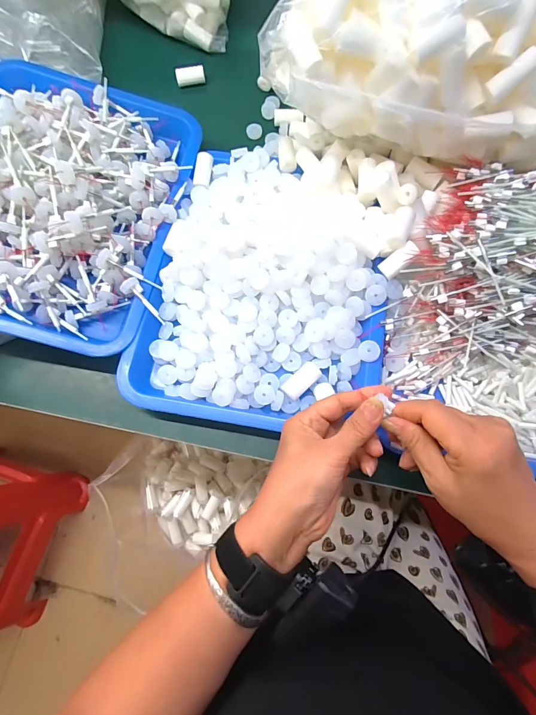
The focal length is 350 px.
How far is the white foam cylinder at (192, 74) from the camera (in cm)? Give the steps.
Opposite edges: (175, 78), (204, 74)
Actual size ≈ 4.3 cm
Size in pixels = √((204 - 175)² + (78 - 74)²) = 29 px
Distance from the camera = focal length · actual size / size in pixels = 350 · 4.3 / 29 = 51.9 cm
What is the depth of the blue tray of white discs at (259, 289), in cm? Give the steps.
Opposite edges: (264, 148), (166, 413)
Actual size ≈ 30.3 cm
Size in pixels = √((264 - 166)² + (413 - 148)²) = 283 px
Distance from the camera = focal length · actual size / size in pixels = 350 · 30.3 / 283 = 37.5 cm
